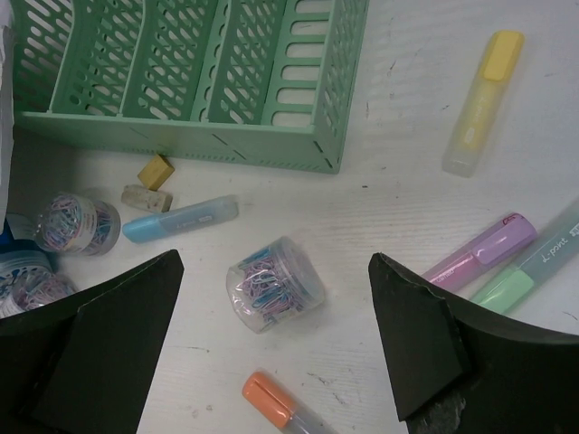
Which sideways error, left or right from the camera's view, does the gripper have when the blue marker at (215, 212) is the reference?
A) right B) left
A) right
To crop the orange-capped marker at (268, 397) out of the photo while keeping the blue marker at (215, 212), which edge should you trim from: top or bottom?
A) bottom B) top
A) bottom
